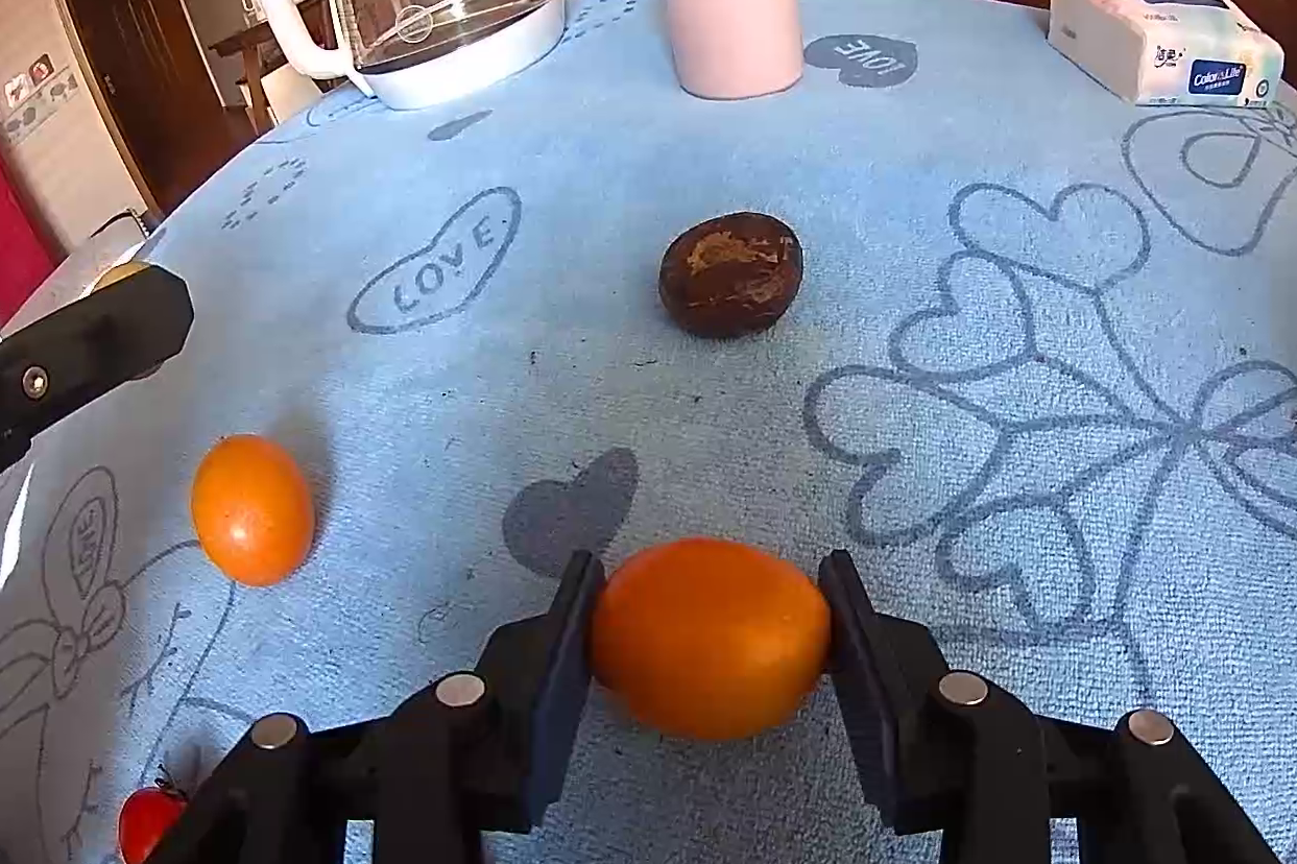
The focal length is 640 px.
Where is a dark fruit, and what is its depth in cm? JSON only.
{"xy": [733, 272], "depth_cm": 16.5}
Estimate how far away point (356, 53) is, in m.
0.32
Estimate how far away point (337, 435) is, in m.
0.17
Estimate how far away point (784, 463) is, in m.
0.15
